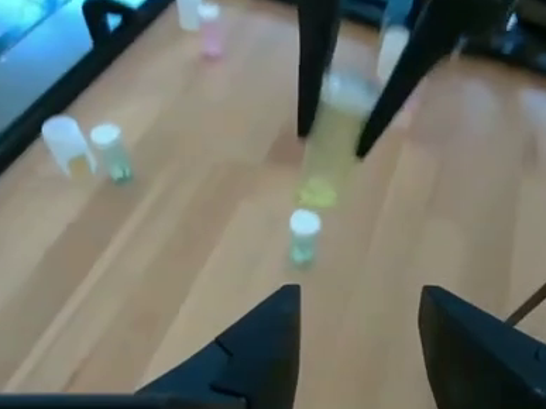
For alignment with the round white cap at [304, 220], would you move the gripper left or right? left
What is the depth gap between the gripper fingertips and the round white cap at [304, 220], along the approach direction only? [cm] approx. 28.1 centimetres
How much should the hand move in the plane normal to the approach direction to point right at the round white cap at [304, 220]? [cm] left by 2.4 centimetres / down by 7.1 centimetres
